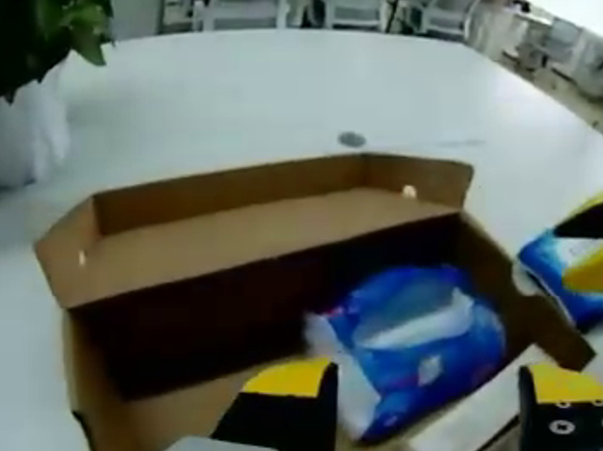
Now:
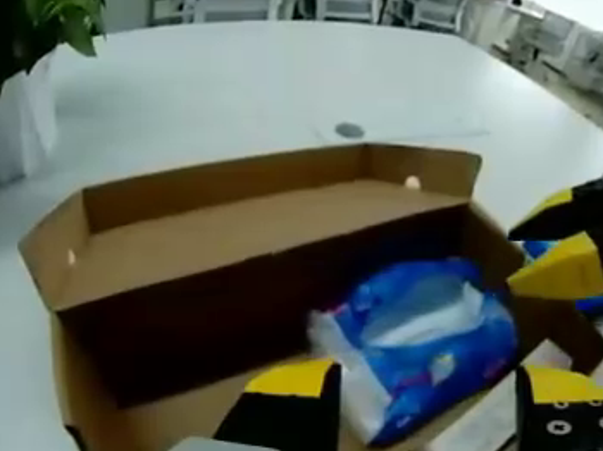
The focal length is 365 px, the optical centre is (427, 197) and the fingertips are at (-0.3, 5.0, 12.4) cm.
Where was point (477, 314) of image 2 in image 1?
[466, 320]
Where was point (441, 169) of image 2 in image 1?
[436, 179]
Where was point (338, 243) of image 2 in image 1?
[336, 249]
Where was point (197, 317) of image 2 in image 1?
[200, 315]
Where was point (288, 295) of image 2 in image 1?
[285, 297]
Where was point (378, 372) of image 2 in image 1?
[368, 373]
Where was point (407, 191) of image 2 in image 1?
[403, 200]
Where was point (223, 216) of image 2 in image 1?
[227, 221]
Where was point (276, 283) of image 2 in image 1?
[274, 285]
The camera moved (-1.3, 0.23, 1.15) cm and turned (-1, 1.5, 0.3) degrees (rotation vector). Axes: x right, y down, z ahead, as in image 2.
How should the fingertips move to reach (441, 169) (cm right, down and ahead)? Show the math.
Same point in image 1: (436, 179)
Lens distortion: small
Without the rotation = (436, 179) rotated by (1, -1.5, -0.3) degrees = (426, 173)
Parallax in x = 426 - 441 = -15 px
Pixels from centre = 426 - 427 = -1 px
Depth = (focal length × move right - pixels from centre × move ahead) / parallax = (365 × (-1.3) - (-1) × 1.15) / (-15) = (-474.5 - (-1.15)) / (-15) = -473.35 / (-15) = 31.6 cm
Right of the camera = (x - centre x) × depth / focal length = (441 - 427) × 31.6 / 365 = 1.2 cm
Down from the camera = (y - centre y) × depth / focal length = (169 - 197) × 31.6 / 365 = -2.4 cm
Offset = (right, down, depth) - fingertips = (1.2, -2.4, 31.6) - (-0.3, 5.0, 12.4) = (1.5, -7.4, 19.2) cm
Between the fingers? no
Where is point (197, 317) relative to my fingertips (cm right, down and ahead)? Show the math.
Same point in image 1: (200, 315)
Lens distortion: too large to triangulate
Depth by eye ≈ 17.1 cm
Right of the camera ≈ -13.2 cm
Down from the camera ≈ 6.9 cm
Offset = (right, down, depth) - fingertips = (-13.2, 6.9, 17.1) - (-0.3, 5.0, 12.4) = (-12.9, 1.9, 4.7) cm
Between the fingers? no
